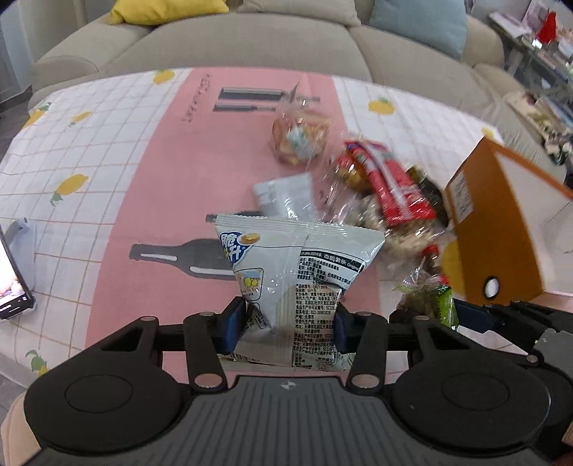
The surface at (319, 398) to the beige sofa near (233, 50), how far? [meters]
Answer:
0.689 metres
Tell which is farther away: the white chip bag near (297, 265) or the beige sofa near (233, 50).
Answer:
The beige sofa
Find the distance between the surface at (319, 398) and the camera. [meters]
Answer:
0.055 metres
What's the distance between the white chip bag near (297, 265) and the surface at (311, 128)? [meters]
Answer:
0.220 metres
